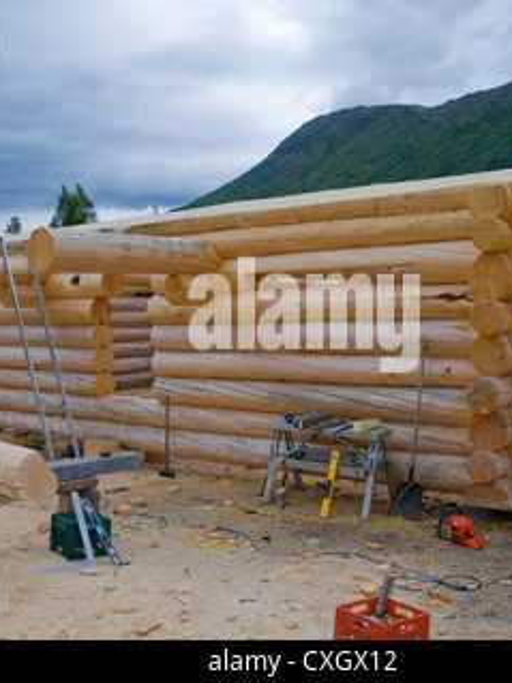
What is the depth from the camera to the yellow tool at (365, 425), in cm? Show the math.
Edge pixels: (351, 428), (382, 425)
Actual size across the line of sight ≈ 30.8 cm
Size in pixels = √((382 − 351)² + (428 − 425)²) = 31 px
Focal length ≈ 740 px
Distance = focal length × actual size ÷ size in pixels = 740 × 30.8 ÷ 31 = 735.2 cm
